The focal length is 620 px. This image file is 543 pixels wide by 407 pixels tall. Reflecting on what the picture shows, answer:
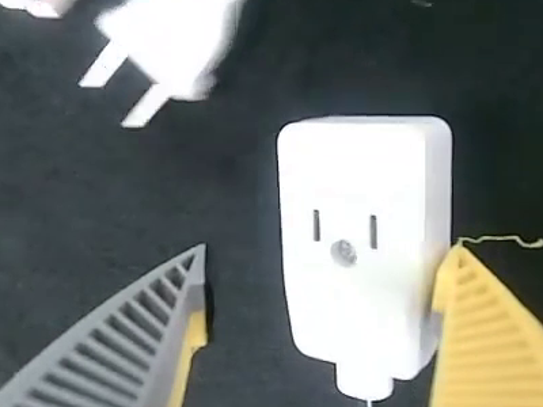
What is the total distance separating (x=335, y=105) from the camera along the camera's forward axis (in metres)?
0.142

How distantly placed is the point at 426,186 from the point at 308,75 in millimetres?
45

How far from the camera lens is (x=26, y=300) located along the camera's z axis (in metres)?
0.160

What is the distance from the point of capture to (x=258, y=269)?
15.1 cm

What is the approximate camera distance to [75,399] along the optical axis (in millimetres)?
88

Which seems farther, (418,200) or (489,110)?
(489,110)

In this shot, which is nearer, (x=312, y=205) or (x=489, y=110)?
(x=312, y=205)

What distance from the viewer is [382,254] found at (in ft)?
0.373

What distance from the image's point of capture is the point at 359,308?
11.7 cm

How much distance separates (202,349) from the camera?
0.157 meters

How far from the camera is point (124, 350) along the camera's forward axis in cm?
9.8

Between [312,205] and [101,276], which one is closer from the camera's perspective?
[312,205]

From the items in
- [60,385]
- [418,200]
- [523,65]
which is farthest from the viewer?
[523,65]

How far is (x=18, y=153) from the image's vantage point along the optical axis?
6.01 inches

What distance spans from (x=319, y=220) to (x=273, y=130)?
35 millimetres

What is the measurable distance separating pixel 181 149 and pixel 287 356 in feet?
0.187

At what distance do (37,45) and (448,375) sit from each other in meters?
0.118

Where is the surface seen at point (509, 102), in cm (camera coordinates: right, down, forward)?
(5.2, -2.2, 13.8)

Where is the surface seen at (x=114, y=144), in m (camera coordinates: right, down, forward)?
(-0.039, -0.014, 0.149)

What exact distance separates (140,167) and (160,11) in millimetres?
40

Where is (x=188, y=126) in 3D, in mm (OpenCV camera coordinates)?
(-20, -18, 147)

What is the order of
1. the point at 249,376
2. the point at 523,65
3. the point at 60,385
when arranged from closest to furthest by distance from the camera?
the point at 60,385 → the point at 523,65 → the point at 249,376
